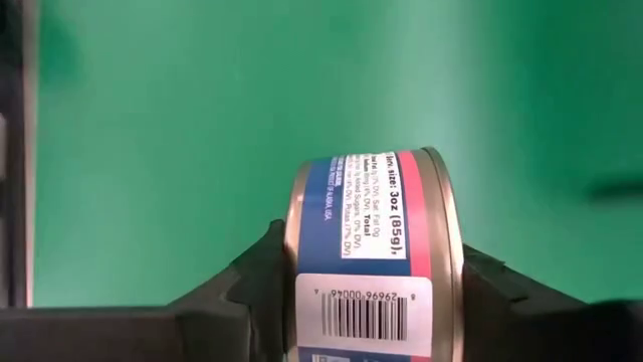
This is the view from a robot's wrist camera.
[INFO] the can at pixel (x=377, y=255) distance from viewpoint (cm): 8.0
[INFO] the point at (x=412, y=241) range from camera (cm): 8.0
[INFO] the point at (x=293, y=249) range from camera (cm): 8.5
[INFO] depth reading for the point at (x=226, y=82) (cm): 22.8
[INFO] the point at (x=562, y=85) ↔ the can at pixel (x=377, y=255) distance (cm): 20.6
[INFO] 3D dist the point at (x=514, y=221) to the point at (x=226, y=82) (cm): 21.4
